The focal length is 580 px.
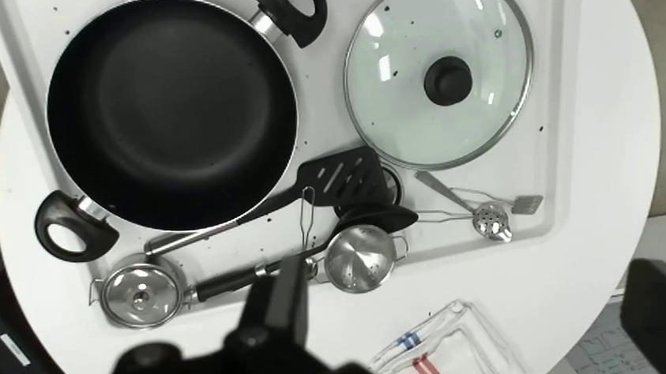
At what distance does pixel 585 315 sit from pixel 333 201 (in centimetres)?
50.6

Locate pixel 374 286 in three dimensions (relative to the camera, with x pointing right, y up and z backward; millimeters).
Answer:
(58, -137, -788)

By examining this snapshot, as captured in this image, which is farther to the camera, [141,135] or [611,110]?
[611,110]

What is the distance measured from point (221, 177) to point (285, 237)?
0.407 ft

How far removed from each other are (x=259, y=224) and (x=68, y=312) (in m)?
0.274

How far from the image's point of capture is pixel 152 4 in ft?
2.027

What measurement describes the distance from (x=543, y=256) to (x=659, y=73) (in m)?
1.173

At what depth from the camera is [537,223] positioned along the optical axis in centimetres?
87.0

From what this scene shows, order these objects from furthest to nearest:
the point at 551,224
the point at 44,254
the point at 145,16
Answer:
the point at 551,224
the point at 44,254
the point at 145,16

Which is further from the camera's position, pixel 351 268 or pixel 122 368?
pixel 351 268

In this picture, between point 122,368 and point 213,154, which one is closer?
point 122,368

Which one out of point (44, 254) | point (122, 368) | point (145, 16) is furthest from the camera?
point (44, 254)

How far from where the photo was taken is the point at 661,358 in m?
0.138

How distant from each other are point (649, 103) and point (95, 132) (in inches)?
28.95

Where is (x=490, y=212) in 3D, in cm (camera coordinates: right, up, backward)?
(23.0, -3.8, -84.0)

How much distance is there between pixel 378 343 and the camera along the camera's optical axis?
89.7 centimetres

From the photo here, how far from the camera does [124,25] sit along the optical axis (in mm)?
642

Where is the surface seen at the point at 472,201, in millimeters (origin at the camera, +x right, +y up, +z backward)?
(202, -22, -835)

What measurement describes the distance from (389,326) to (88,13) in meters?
0.586

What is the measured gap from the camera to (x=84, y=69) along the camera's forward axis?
64.1cm

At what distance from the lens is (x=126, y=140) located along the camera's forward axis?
699 millimetres

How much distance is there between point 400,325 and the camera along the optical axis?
89.0 centimetres

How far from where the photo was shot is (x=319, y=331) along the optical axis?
86.7 cm
